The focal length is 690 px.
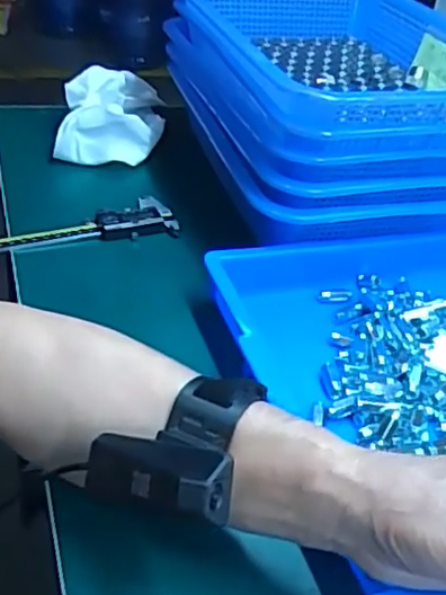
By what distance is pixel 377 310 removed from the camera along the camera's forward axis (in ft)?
1.82

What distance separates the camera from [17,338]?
1.273ft

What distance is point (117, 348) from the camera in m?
0.39

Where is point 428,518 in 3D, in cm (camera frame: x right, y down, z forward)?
(8.7, 9.3, 29.4)

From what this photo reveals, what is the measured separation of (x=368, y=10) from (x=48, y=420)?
0.62m

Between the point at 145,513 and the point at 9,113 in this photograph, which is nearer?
the point at 145,513

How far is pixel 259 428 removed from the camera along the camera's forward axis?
13.45 inches

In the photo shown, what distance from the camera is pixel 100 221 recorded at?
622 mm

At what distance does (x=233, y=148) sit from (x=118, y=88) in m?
0.23

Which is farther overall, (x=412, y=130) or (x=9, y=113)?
(x=9, y=113)

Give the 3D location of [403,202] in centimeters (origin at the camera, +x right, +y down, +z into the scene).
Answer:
(15.5, -8.2, 57.9)

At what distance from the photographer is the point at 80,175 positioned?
2.411ft

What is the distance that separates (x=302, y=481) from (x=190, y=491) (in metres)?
0.06

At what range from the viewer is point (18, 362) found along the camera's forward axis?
0.38 m

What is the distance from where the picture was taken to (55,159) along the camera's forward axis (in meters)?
0.72

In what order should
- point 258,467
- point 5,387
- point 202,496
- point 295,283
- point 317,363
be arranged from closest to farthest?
point 202,496, point 258,467, point 5,387, point 317,363, point 295,283

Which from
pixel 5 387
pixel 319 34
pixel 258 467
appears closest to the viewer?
pixel 258 467

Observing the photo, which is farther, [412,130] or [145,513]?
[412,130]

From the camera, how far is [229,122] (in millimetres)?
597

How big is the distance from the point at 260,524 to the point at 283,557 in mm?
61

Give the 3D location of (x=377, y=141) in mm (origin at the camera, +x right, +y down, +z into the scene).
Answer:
(122, -123, 527)

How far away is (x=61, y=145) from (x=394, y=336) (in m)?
0.40
